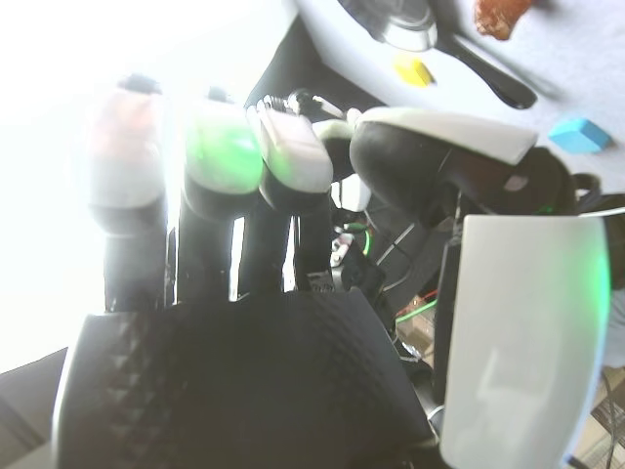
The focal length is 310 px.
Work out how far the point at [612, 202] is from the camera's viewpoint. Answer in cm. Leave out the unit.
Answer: 39
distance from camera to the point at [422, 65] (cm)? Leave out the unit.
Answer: 41
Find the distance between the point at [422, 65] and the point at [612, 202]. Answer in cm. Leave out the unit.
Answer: 31
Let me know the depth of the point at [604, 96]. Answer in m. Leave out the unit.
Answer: 0.26
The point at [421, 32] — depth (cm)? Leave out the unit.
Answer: 31
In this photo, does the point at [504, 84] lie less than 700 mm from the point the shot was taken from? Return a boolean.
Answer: true
